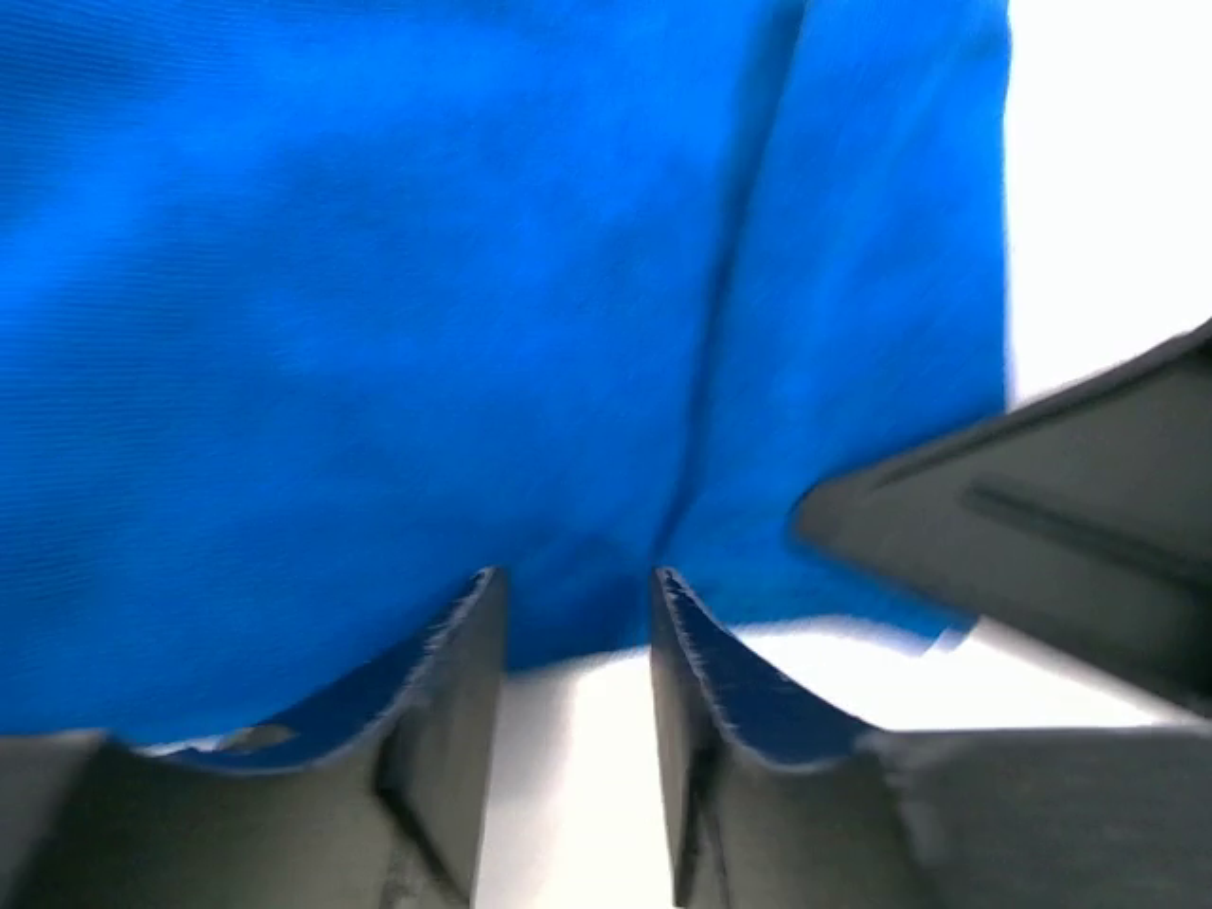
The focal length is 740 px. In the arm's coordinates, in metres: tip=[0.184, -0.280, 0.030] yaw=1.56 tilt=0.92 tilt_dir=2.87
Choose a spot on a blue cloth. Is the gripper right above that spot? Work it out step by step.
Blue cloth: pixel (398, 294)
Where the gripper would land: (568, 578)
Error right in the image: about -0.036 m
Error up in the image: about 0.055 m
Image right, in the arm's axes = (cos(yaw), sin(yaw)) = (cos(1.56), sin(1.56)) = (0.011, 1.000)
Image up, in the arm's axes = (-sin(yaw), cos(yaw)) = (-1.000, 0.011)
Move = error right * image right + error up * image up = -0.036 * (0.011, 1.000) + 0.055 * (-1.000, 0.011) = (-0.055, -0.035) m
Target = tip + move = (0.184, -0.280) + (-0.055, -0.035) = (0.129, -0.315) m
Distance to move = sqrt((-0.055)^2 + (-0.035)^2) = 0.065 m
Lined up (within 0.02 m)? 0.065 >= 0.02, so no
